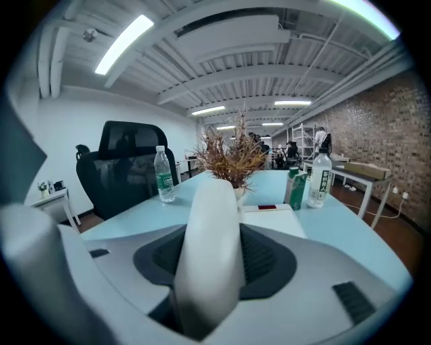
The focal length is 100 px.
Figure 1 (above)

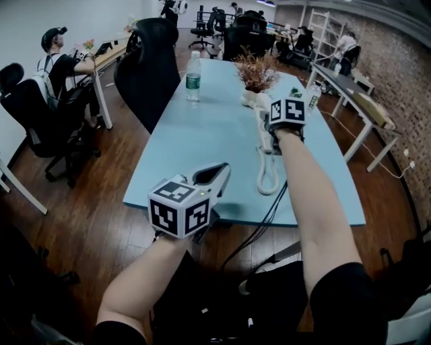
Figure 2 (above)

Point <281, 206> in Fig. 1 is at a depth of 18.5 cm.
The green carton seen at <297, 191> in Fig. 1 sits 23.9 cm from the camera.
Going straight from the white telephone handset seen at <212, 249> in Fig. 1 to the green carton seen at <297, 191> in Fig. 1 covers 28.6 cm.
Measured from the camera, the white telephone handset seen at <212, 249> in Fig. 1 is 7.4 cm away.
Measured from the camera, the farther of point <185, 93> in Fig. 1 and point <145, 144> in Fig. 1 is point <185, 93> in Fig. 1.
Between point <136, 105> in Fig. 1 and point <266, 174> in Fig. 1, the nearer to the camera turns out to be point <266, 174> in Fig. 1.
